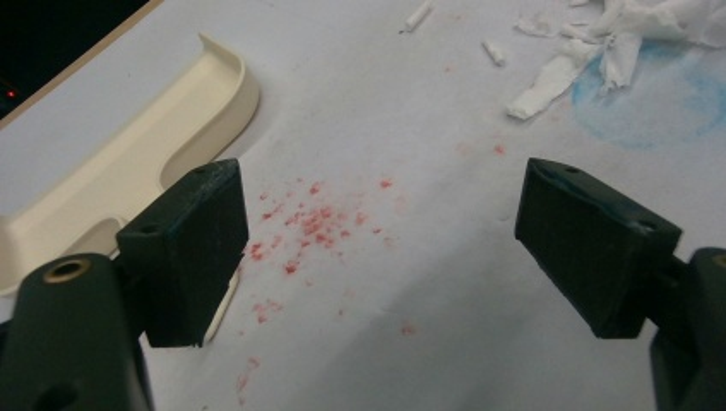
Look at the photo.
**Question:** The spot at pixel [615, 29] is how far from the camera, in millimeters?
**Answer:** 141

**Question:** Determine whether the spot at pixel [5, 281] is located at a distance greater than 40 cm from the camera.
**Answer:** no

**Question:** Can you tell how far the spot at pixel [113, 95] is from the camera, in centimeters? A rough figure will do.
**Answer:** 28

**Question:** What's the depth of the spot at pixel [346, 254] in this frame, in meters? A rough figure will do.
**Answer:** 0.14

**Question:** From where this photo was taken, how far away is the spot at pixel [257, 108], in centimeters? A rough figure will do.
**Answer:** 21

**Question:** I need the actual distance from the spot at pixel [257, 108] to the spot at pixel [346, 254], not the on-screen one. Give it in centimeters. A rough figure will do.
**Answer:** 11

